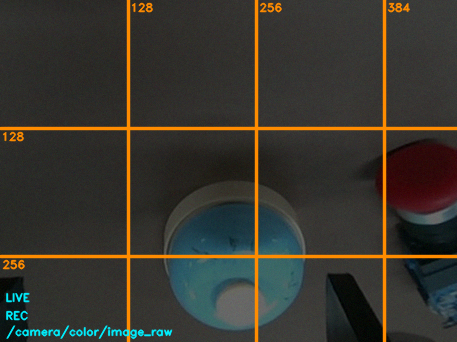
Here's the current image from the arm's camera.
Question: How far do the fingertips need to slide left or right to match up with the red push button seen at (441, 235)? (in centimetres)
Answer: right by 10.6 centimeters

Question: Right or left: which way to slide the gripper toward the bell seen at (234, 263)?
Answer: right

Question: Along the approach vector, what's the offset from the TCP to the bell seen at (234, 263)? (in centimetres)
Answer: roughly 3.8 centimeters

